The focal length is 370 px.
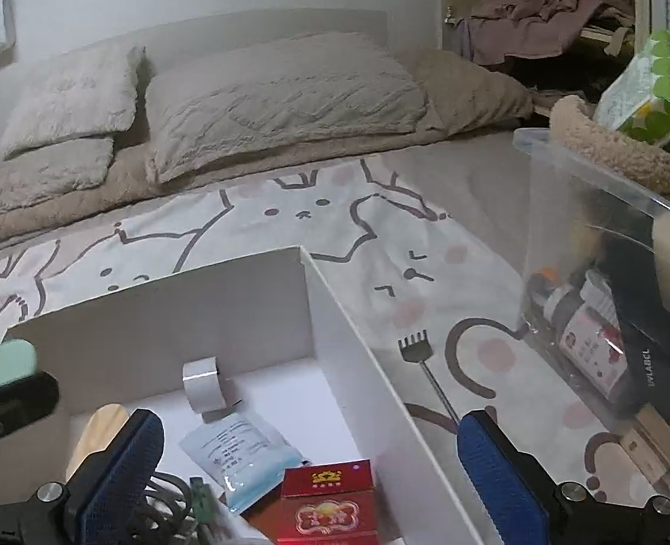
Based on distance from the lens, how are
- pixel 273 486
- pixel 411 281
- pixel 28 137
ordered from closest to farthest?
pixel 273 486
pixel 411 281
pixel 28 137

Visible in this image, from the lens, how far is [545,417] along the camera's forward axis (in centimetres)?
25.8

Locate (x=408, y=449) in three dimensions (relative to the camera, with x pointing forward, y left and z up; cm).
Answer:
(14.8, -3.4, -7.7)

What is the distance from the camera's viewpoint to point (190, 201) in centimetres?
60.2

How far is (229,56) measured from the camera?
2.752 ft

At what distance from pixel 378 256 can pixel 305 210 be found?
17.3cm

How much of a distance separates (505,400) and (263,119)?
69.9 cm

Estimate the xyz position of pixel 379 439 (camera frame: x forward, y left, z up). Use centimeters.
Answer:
(19.0, -2.6, -9.2)

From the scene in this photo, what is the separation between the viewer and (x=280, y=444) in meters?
0.239

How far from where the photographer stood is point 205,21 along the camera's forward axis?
0.888 metres

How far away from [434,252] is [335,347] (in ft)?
0.869

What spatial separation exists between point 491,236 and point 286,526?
44.4cm

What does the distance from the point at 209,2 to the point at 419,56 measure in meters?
0.678

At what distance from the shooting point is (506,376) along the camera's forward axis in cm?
29.9

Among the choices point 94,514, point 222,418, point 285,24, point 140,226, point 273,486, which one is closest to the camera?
point 94,514

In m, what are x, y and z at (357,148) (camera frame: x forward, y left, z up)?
(0.785, -0.052, 0.272)

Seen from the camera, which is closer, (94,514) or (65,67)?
(94,514)

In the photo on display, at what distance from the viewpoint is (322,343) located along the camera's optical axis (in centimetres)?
28.5

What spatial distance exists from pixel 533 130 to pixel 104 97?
899 millimetres

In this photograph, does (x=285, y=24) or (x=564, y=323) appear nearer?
(x=564, y=323)

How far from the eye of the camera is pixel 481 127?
0.900 m

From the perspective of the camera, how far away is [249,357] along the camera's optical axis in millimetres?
309

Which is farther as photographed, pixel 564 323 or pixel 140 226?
pixel 140 226
